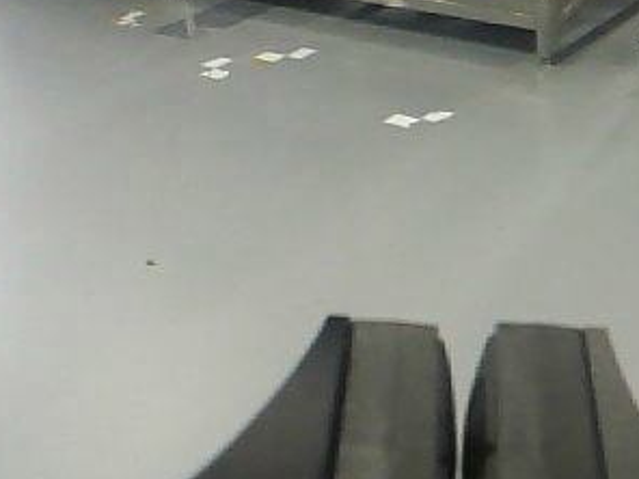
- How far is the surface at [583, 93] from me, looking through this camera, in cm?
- It's 231.7 centimeters away.
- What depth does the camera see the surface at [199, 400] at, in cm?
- It's roughly 156.4 centimeters from the lens.
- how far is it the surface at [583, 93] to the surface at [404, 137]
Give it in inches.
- Roughly 17.2 inches.
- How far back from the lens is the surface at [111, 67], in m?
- That's 2.760 meters.
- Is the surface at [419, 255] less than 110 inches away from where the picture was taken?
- yep
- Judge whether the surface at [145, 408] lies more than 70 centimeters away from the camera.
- yep
